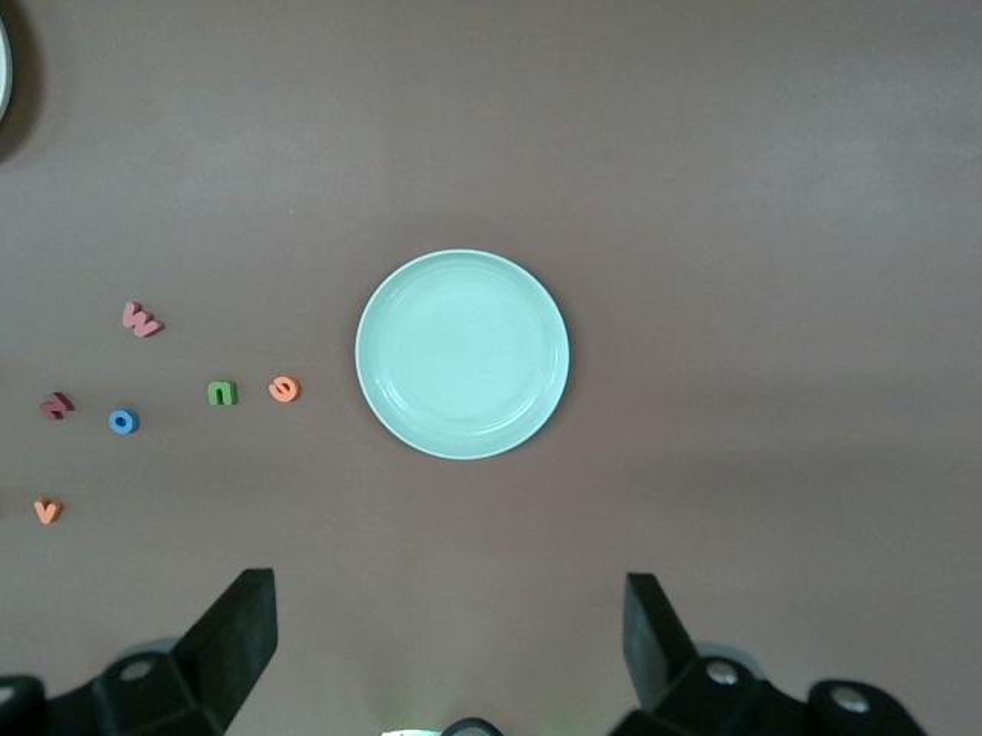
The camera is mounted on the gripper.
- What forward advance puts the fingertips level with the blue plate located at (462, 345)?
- 16.3 inches
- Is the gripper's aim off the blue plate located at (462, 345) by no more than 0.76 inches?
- No
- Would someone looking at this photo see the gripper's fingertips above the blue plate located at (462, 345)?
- No
